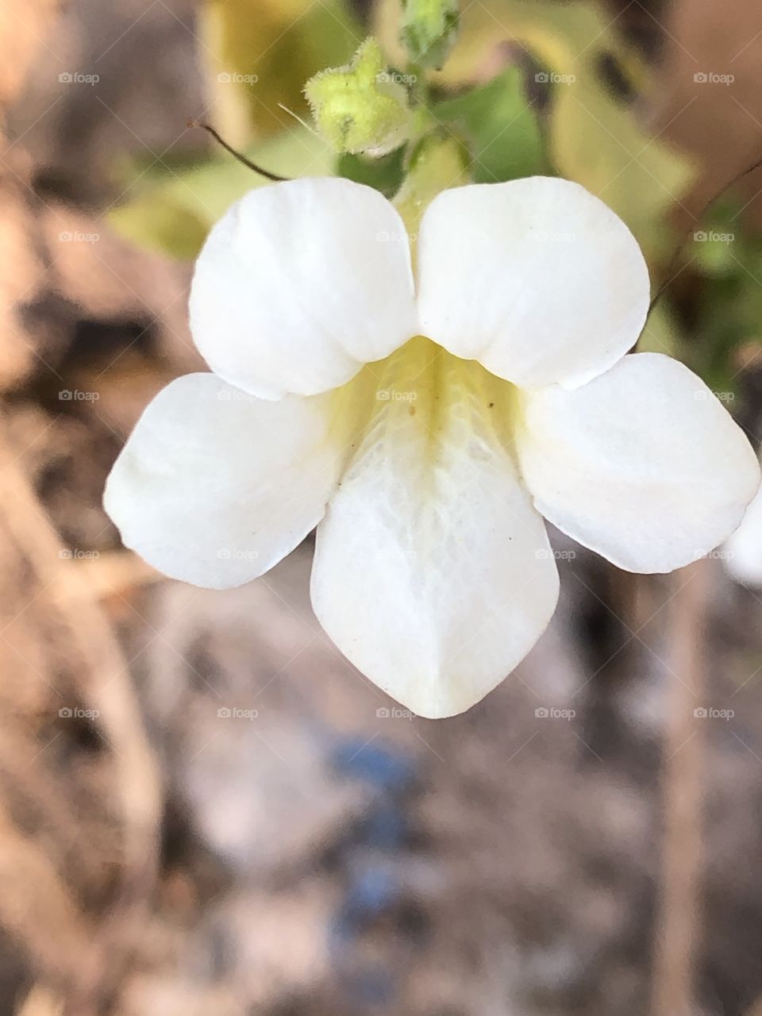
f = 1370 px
How far would I have to move to get from the curved dark tendril at pixel (239, 155) to the green leaf at pixel (210, 192) in a straight line? Use centimetres. Answer in JSON.
Answer:
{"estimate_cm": 0.4}
